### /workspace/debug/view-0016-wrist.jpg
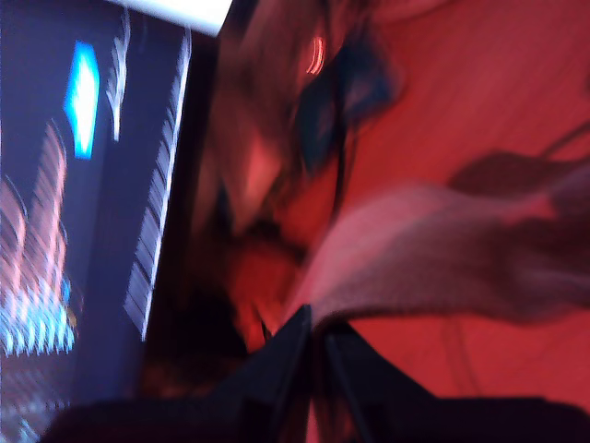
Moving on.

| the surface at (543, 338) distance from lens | 21.8 cm. |
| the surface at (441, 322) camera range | 25.9 cm. |
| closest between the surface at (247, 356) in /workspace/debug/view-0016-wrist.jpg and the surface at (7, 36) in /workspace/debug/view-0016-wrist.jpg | The surface at (7, 36) in /workspace/debug/view-0016-wrist.jpg. |
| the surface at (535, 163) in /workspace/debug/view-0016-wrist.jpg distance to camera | 21.9 cm. |
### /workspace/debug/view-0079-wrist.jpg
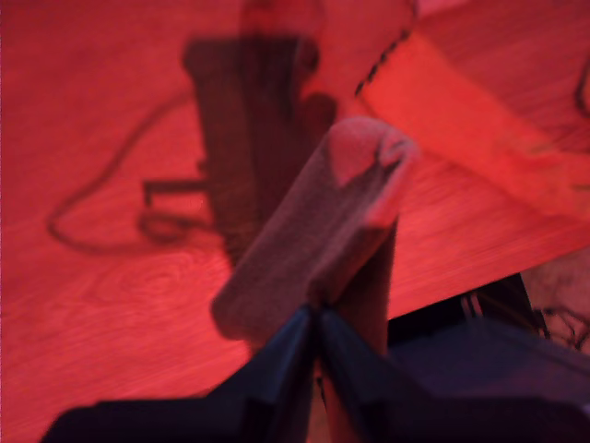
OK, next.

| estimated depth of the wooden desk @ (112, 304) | 32.0 cm. |
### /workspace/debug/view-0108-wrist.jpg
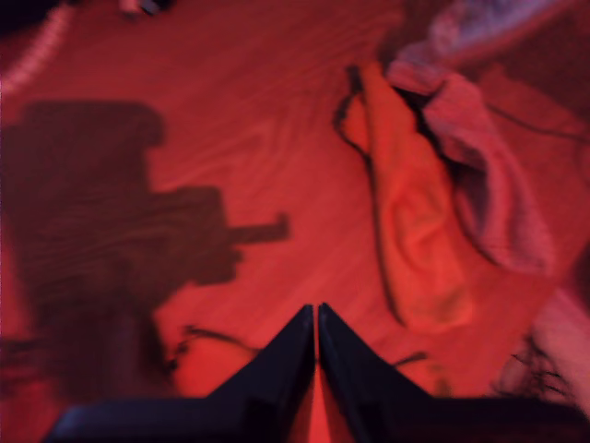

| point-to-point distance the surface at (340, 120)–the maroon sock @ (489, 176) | 12.9 cm. |
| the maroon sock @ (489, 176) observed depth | 33.8 cm. |
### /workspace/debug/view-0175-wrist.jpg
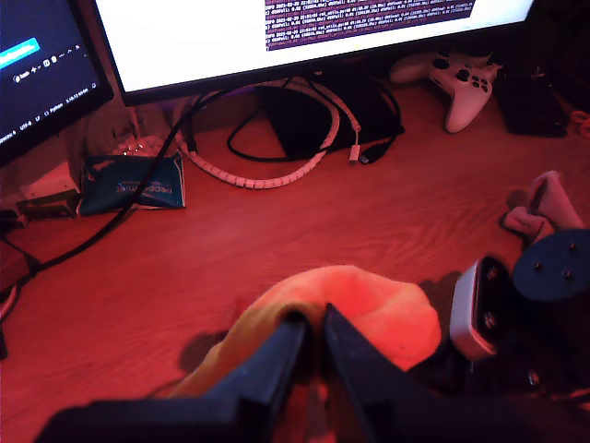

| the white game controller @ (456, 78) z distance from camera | 61.9 cm. |
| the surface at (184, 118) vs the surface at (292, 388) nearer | The surface at (292, 388). |
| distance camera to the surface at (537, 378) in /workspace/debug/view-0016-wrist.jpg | 22.1 cm. |
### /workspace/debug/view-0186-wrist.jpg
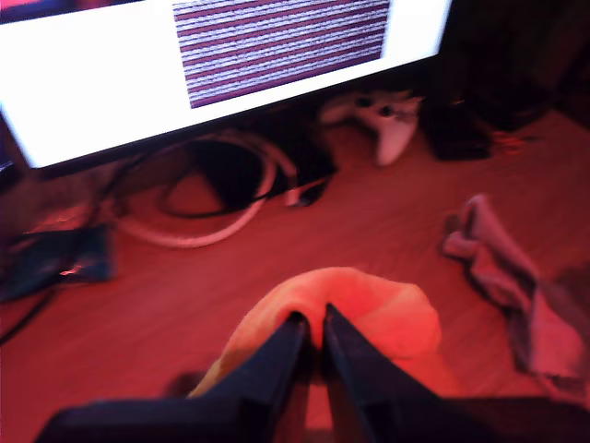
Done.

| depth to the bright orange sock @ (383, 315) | 14.6 cm. |
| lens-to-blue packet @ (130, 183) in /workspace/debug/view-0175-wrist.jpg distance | 48.4 cm. |
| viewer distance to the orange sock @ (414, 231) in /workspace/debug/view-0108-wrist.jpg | 33.4 cm. |
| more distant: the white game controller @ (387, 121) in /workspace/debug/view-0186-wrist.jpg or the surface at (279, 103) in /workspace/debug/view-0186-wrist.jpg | The white game controller @ (387, 121) in /workspace/debug/view-0186-wrist.jpg. |
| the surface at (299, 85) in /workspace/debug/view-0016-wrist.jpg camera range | 34.1 cm. |
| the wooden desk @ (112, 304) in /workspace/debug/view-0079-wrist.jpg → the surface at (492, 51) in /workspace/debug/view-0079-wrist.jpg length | 34.5 cm. |
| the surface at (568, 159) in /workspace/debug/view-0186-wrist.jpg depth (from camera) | 66.5 cm. |
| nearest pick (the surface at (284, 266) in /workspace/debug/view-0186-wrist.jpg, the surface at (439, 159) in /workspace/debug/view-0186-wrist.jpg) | The surface at (284, 266) in /workspace/debug/view-0186-wrist.jpg. |
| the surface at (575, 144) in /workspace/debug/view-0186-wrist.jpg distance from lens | 69.1 cm. |
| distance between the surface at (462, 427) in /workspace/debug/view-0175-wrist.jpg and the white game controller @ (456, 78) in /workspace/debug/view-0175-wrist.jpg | 65.2 cm. |
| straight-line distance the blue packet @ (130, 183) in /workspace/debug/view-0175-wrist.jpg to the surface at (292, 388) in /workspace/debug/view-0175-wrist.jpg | 44.5 cm. |
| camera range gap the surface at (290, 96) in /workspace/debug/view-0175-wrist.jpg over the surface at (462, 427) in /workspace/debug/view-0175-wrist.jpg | 56.2 cm. |
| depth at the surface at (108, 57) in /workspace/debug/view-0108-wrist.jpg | 30.8 cm. |
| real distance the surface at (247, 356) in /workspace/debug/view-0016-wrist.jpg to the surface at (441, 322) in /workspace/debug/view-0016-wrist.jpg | 20.9 cm. |
